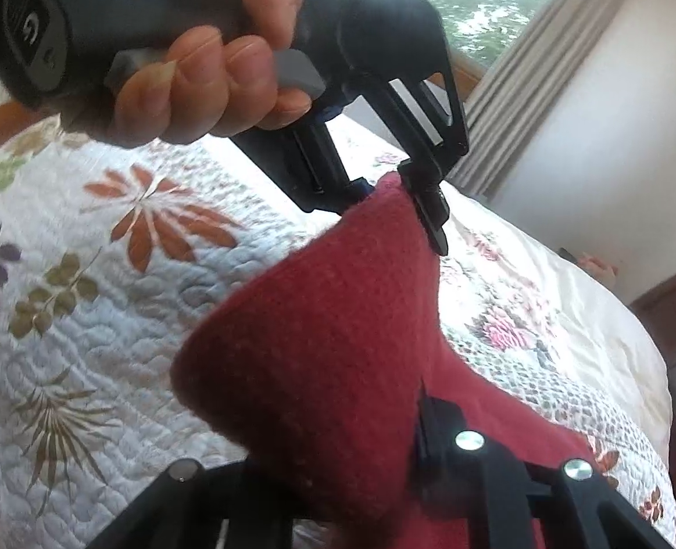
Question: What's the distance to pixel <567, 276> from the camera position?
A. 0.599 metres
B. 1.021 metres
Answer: B. 1.021 metres

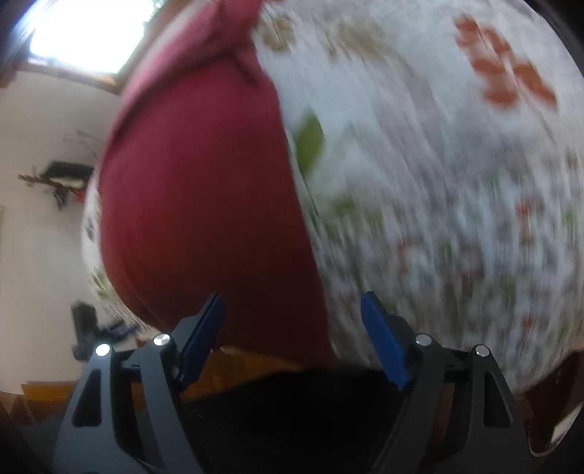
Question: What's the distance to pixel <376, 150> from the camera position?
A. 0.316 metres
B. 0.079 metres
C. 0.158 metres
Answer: C. 0.158 metres

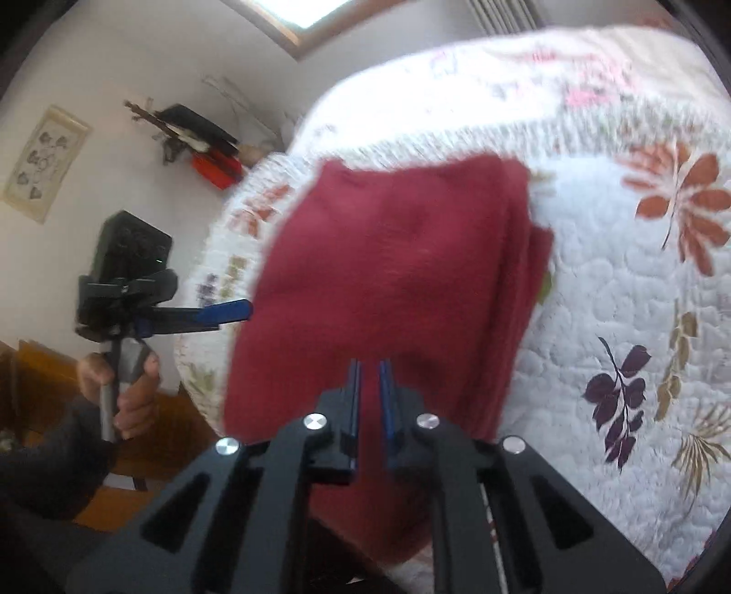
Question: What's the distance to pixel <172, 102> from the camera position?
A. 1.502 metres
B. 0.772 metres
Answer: A. 1.502 metres

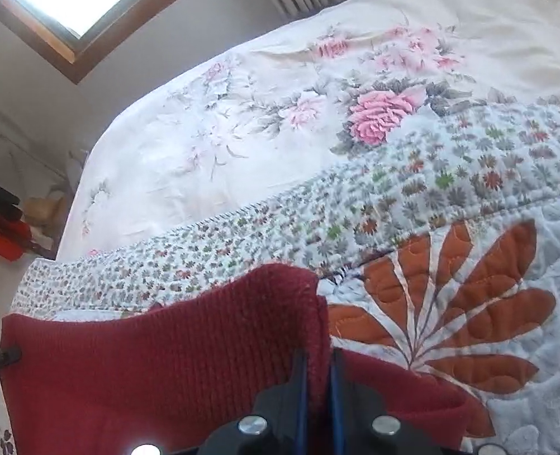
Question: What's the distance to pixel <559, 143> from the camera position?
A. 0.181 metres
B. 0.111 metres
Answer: A. 0.181 metres

